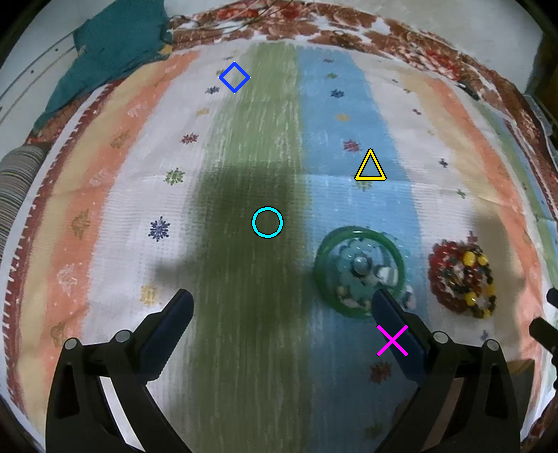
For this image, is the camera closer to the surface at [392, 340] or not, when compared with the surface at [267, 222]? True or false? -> True
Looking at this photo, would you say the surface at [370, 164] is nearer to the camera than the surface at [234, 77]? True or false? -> True
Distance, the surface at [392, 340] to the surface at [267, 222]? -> 0.133 metres
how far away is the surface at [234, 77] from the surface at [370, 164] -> 0.254 metres
